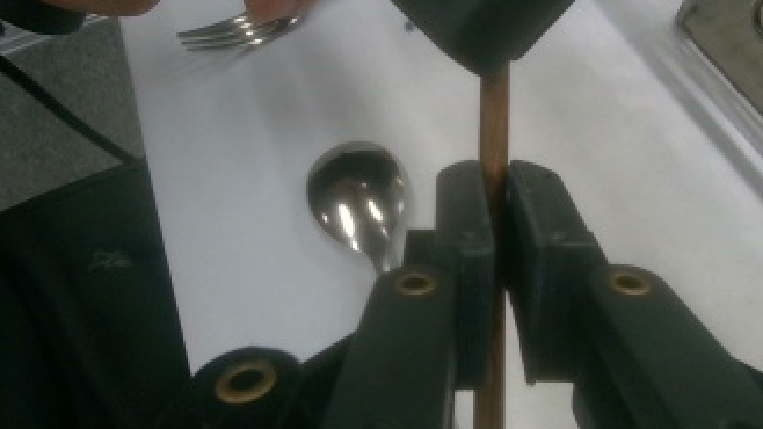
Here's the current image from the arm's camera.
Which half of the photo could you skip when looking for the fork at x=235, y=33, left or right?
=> right
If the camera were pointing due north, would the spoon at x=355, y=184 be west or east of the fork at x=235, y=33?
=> east
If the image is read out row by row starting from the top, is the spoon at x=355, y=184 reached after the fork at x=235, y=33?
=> yes
